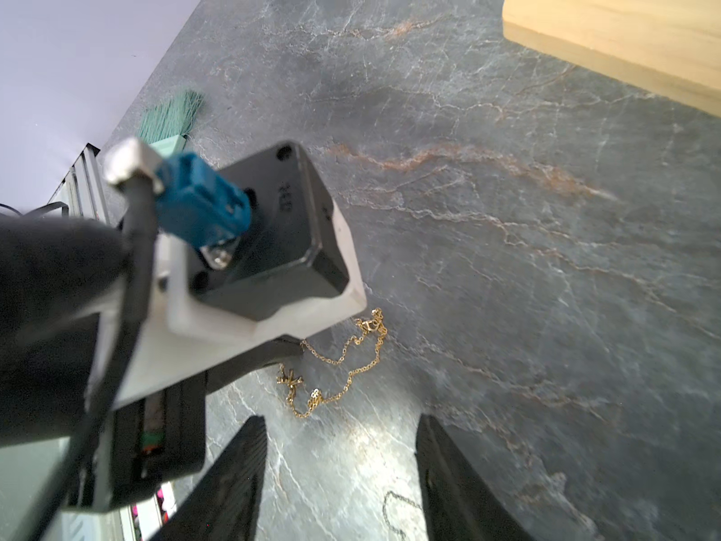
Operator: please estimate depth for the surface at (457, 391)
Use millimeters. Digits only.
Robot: 148
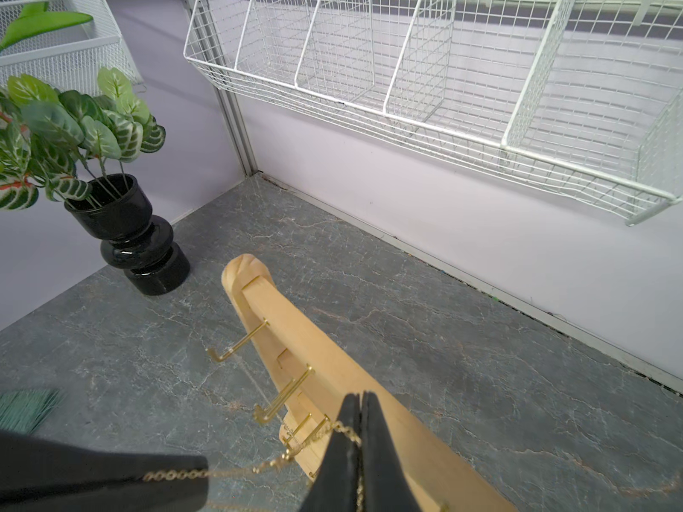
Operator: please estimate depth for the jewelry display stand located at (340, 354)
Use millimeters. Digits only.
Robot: 149
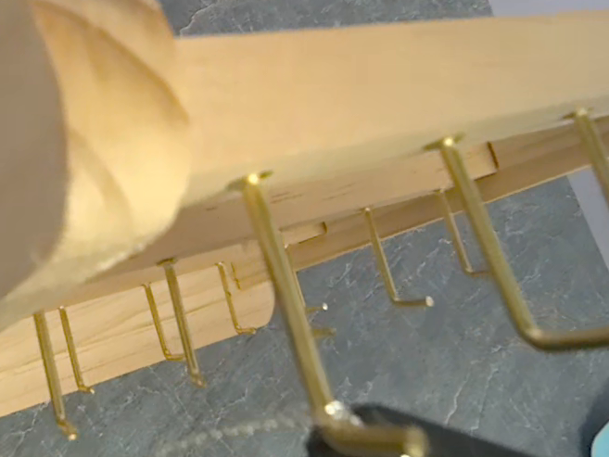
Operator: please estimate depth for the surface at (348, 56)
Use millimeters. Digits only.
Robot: 85
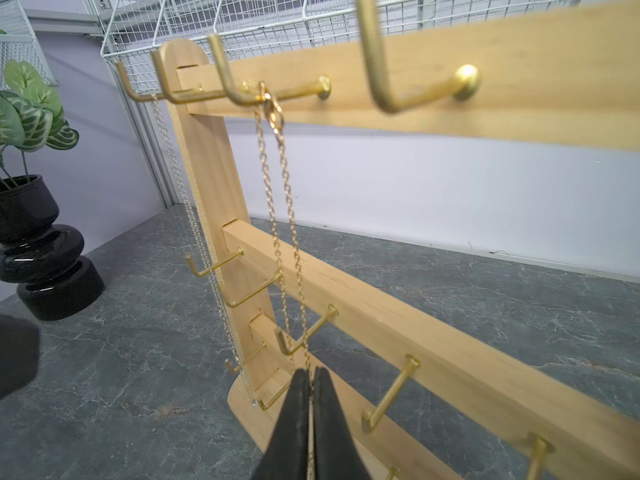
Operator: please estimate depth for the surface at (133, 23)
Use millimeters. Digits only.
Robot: 485
